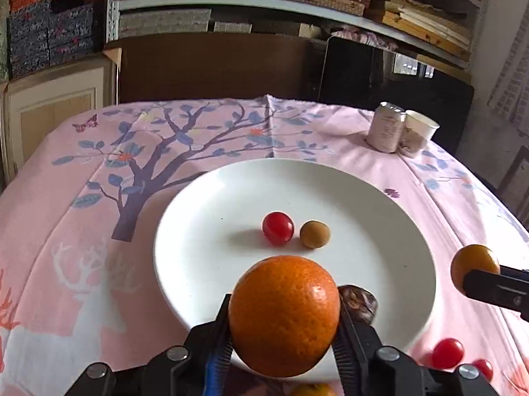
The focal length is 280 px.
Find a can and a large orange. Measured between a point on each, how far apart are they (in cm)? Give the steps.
Can: at (386, 127), depth: about 46.9 cm
Large orange: at (284, 308), depth: about 8.4 cm
Difference across the image: about 30.2 cm
Depth difference = 46.9 - 8.4 = 38.5 cm
Distance = sqrt(difference across the image^2 + depth difference^2) = sqrt(30.2^2 + 38.5^2) = 48.9 cm
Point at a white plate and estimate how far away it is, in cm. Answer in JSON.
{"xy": [209, 237], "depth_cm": 25.6}
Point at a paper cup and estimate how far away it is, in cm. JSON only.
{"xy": [418, 129], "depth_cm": 46.5}
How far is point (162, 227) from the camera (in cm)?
21.9
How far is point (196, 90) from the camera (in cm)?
101.1
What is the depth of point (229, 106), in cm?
52.4
